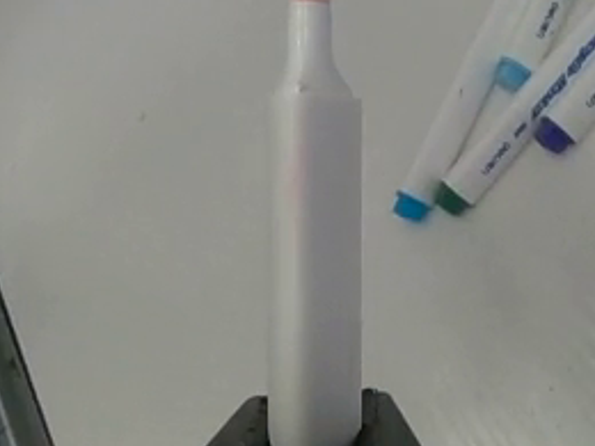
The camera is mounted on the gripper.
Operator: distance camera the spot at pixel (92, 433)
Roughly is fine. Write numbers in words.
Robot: thirty-six centimetres
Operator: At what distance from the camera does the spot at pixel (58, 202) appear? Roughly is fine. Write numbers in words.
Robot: forty-one centimetres
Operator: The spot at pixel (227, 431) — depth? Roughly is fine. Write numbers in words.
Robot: twelve centimetres
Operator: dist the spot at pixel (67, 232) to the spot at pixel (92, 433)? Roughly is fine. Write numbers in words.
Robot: nine centimetres
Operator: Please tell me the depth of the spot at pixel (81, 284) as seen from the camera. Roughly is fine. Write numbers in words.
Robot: thirty-nine centimetres
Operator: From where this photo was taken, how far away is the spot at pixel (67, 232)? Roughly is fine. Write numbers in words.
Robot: forty centimetres
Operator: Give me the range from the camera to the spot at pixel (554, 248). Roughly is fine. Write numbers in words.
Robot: twenty-seven centimetres
